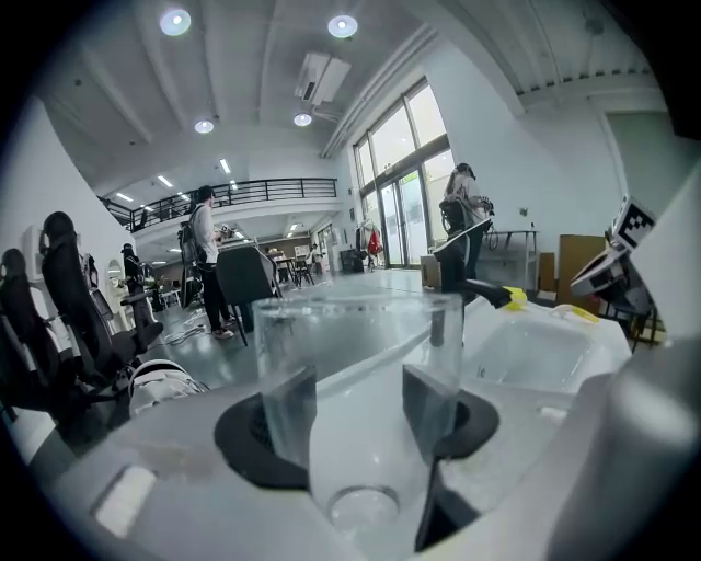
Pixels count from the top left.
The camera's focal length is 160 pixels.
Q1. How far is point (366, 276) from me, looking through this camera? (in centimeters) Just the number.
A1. 402.1

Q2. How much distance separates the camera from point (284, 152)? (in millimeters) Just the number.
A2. 4577

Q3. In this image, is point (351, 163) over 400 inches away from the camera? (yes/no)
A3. No.

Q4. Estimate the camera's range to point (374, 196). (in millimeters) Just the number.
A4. 4548

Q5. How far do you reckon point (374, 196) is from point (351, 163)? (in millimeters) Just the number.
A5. 1524

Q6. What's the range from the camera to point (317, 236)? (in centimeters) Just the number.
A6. 647.6

